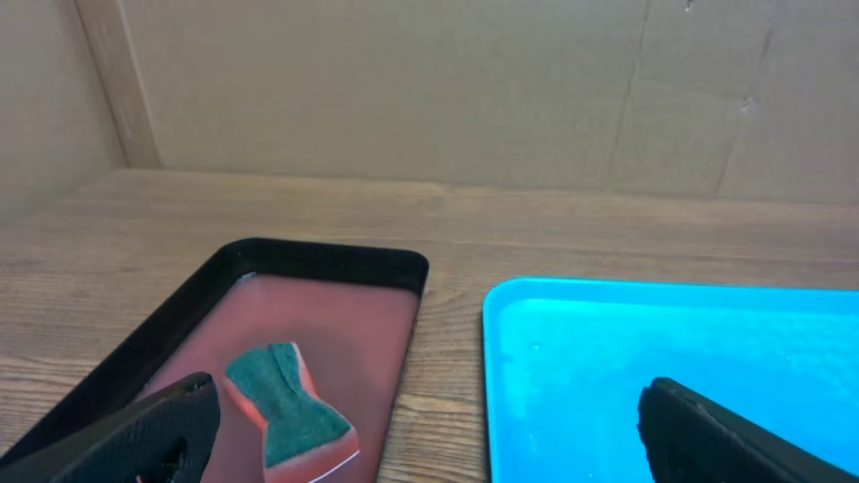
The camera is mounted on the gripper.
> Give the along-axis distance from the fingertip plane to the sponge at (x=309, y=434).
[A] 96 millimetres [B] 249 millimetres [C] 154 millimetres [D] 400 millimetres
A
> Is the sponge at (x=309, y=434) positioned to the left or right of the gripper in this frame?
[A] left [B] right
A
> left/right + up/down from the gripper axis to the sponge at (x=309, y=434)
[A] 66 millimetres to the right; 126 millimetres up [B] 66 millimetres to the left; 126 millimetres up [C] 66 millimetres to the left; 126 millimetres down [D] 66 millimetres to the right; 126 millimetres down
C
